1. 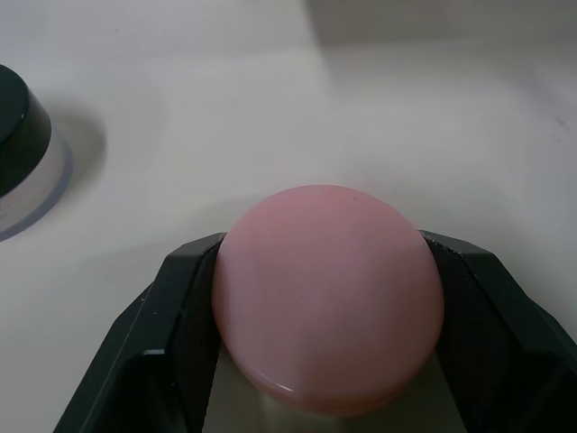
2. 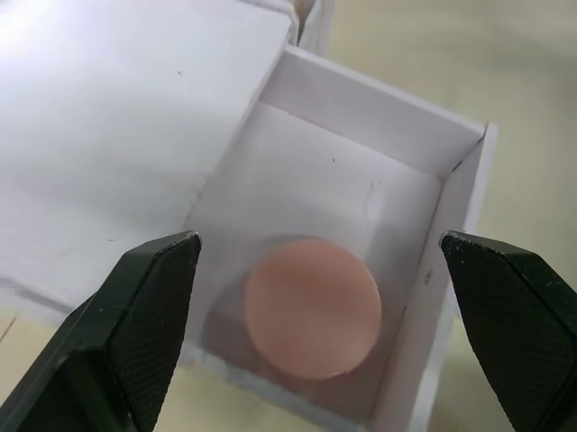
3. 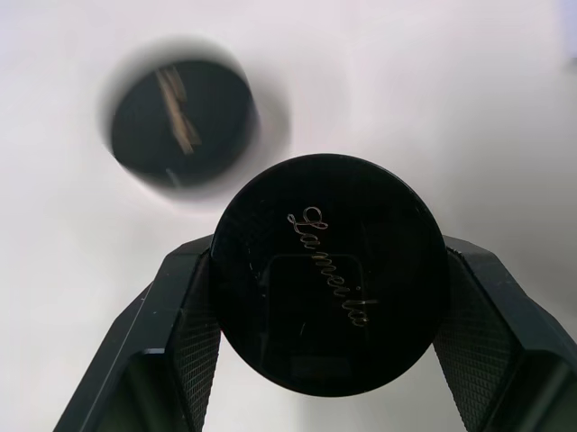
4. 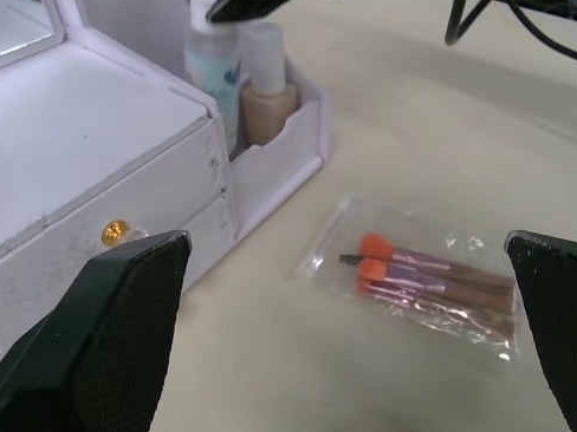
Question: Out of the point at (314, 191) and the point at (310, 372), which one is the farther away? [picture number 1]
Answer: The point at (314, 191).

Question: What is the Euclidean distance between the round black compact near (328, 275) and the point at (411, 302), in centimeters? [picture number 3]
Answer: 1.8 cm.

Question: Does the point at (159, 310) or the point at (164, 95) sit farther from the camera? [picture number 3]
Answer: The point at (164, 95).

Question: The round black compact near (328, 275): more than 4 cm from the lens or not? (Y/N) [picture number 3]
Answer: Y.

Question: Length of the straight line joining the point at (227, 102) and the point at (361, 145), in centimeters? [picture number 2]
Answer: 7.6 cm.

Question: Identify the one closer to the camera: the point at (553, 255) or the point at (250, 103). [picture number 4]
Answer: The point at (553, 255).

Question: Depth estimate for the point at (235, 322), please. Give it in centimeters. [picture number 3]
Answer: 7.7 cm.

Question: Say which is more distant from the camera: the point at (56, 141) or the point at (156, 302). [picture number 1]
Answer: The point at (56, 141).

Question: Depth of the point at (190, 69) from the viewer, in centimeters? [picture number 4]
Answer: 29.8 cm.

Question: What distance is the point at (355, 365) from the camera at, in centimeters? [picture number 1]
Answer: 6.9 cm.

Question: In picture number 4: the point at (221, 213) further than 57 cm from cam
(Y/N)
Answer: N.

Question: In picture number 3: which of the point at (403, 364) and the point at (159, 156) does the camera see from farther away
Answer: The point at (159, 156).

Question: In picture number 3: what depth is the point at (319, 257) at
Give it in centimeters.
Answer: 7.6 cm.

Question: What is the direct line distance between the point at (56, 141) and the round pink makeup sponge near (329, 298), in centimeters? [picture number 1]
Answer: 10.1 cm.

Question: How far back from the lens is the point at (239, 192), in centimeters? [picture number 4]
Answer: 31.4 cm.

